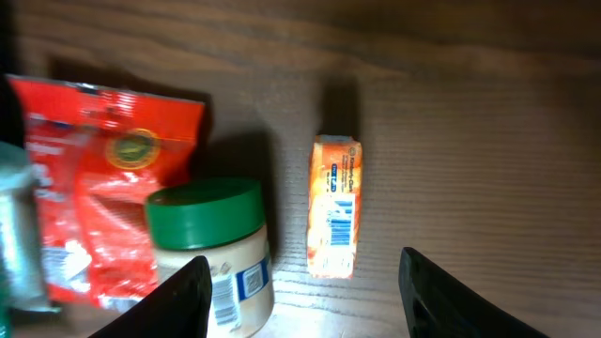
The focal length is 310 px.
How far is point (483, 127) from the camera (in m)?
0.20
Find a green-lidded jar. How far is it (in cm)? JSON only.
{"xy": [205, 215], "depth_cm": 15.0}
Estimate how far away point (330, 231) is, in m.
0.16
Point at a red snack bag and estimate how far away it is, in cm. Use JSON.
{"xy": [111, 136], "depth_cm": 18.4}
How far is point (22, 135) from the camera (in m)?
0.21
